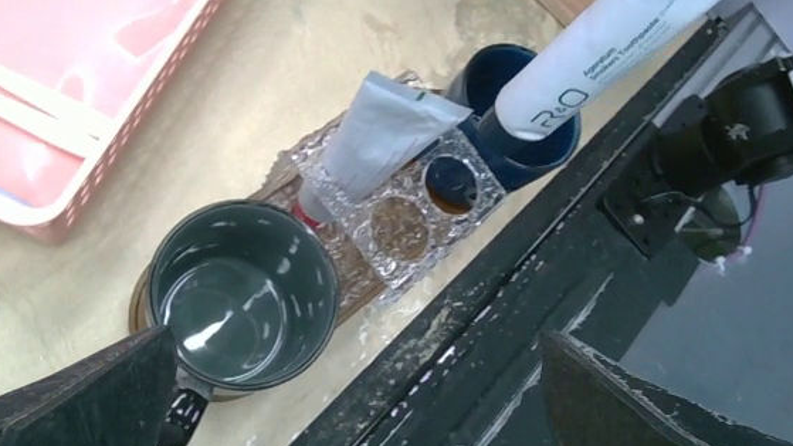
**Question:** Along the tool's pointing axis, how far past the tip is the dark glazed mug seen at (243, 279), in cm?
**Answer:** About 14.2 centimetres.

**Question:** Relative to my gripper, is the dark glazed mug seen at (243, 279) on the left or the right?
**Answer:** My answer: left.

